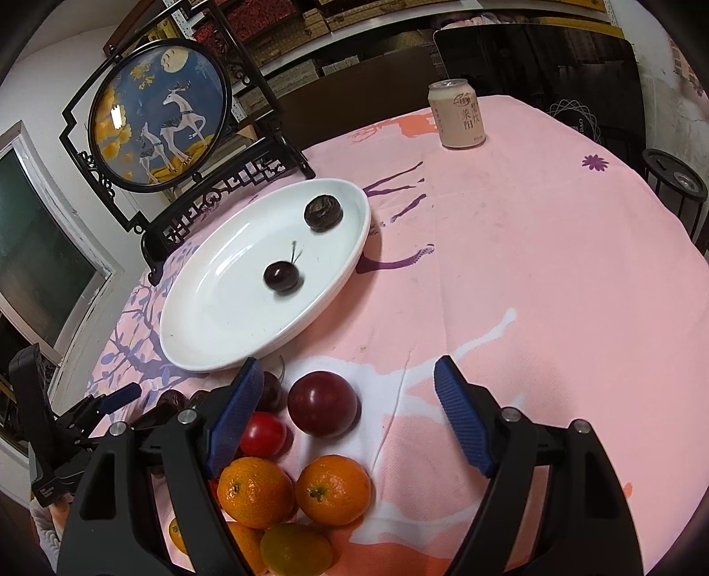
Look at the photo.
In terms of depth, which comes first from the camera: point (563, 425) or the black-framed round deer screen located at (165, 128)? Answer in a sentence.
Between the black-framed round deer screen located at (165, 128) and point (563, 425), the nearer to the camera turns out to be point (563, 425).
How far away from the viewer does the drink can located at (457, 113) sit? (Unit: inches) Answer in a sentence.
From where the picture was taken, the drink can located at (457, 113) is about 10.4 in away.
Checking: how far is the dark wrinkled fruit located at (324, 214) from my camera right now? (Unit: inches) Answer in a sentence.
The camera is separated from the dark wrinkled fruit located at (324, 214) by 10.6 in.
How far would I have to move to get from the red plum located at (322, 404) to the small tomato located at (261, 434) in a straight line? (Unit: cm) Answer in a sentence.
The small tomato located at (261, 434) lies at a distance from the red plum located at (322, 404) of about 4.6 cm.
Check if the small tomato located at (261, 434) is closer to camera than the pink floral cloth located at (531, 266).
yes
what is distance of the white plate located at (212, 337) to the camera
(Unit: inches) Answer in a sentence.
The white plate located at (212, 337) sits 9.4 in from the camera.
